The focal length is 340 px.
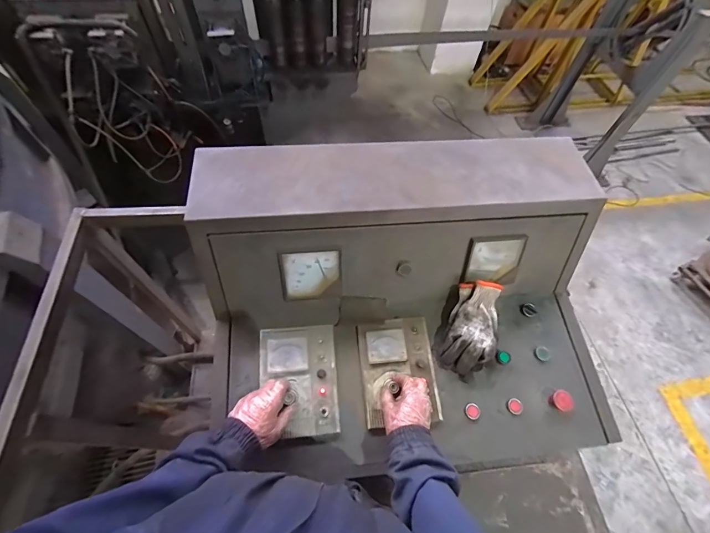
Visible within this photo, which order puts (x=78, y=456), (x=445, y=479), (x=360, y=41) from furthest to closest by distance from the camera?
(x=360, y=41) > (x=78, y=456) > (x=445, y=479)

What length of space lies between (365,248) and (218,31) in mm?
2280

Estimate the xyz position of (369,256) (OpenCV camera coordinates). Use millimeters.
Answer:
(28, -20, 663)

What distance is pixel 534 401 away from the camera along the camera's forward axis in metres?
0.716

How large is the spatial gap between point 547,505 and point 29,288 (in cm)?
177.7

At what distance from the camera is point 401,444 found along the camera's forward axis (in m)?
0.535

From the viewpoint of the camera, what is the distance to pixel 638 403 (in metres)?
2.130

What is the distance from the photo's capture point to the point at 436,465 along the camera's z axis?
0.513m

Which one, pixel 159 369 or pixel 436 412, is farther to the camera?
pixel 159 369

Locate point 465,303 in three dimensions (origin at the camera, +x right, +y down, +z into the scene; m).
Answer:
(0.232, 0.078, 0.707)

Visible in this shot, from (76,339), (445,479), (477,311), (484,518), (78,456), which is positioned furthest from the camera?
(484,518)

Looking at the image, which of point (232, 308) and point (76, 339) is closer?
point (232, 308)

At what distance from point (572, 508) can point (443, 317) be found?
3.752ft

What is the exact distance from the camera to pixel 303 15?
2172 millimetres

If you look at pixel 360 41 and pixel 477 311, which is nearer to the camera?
pixel 477 311

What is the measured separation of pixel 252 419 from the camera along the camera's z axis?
0.540m

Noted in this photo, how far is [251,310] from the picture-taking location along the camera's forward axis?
0.679m

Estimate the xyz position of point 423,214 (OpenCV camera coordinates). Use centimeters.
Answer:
(12.7, -9.6, 62.5)

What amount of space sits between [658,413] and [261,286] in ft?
8.833

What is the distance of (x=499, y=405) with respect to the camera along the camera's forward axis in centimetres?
70.3

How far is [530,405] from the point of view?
28.18 inches

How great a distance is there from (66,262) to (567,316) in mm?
1168

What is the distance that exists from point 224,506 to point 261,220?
1.263ft
